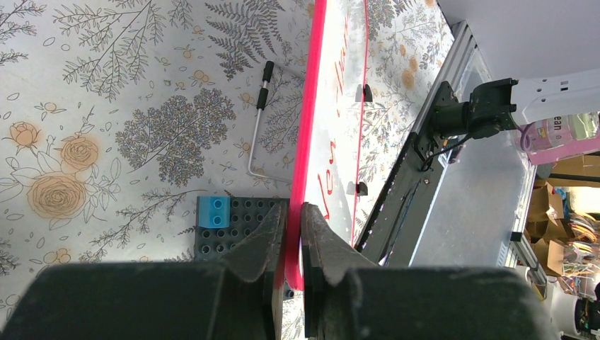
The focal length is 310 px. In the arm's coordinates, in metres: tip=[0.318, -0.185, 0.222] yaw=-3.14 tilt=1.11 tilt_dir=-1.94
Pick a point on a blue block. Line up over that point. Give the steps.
Blue block: pixel (213, 207)
Where the gripper would land: (180, 209)
Gap right in the image: about 0.023 m
Gap up in the image: about 0.003 m
Image right, in the arm's axes = (cos(yaw), sin(yaw)) = (cos(-3.14), sin(-3.14)) = (-1.000, -0.002)
Image up, in the arm's axes = (-sin(yaw), cos(yaw)) = (0.002, -1.000)
Move = gap right * image right + gap up * image up = 0.023 * (-1.000, -0.002) + 0.003 * (0.002, -1.000) = (-0.023, -0.003) m
Target = tip + move = (0.318, -0.185) + (-0.023, -0.003) = (0.295, -0.188) m
Length of the move = sqrt((-0.023)^2 + (-0.003)^2) = 0.023 m
Lined up before the move (within 0.02 m)? 0.023 >= 0.02, so no
